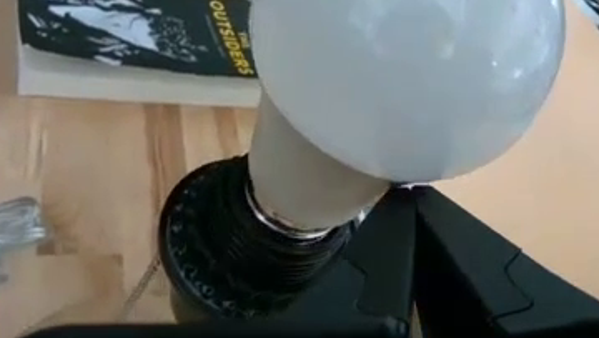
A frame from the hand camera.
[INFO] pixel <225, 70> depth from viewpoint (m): 0.456
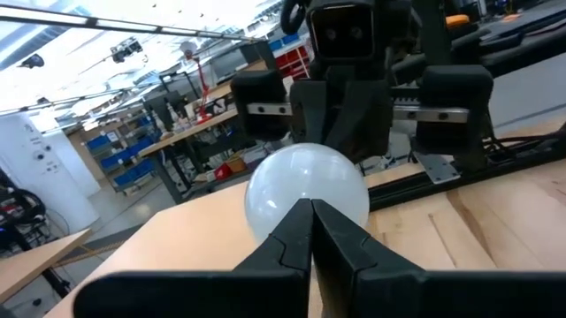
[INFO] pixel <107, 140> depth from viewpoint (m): 5.390
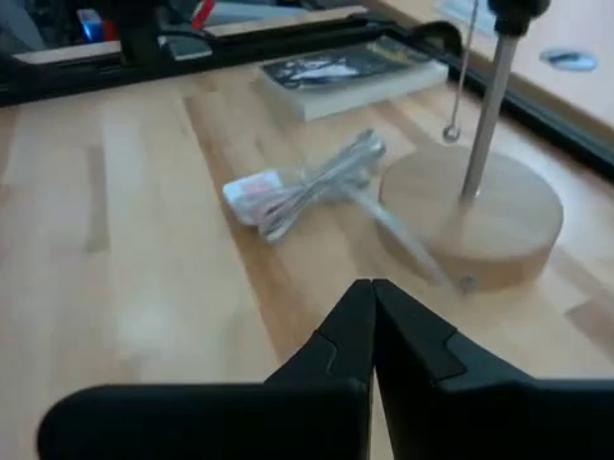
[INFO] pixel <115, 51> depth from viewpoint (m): 0.597
